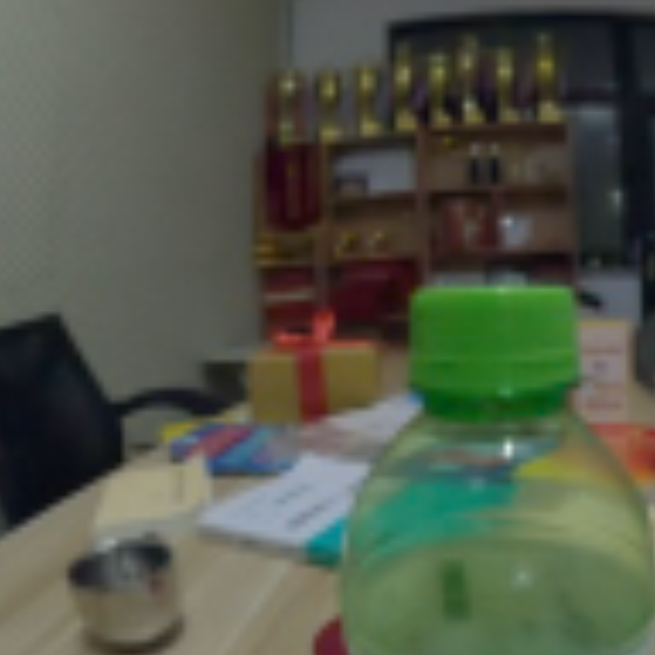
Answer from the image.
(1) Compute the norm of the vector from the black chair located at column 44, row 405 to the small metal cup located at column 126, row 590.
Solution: Best guess: 1.44 m.
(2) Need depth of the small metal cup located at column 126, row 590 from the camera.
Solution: I'd say 0.34 m.
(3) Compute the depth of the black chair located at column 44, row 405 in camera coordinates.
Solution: 1.59 m from the camera.
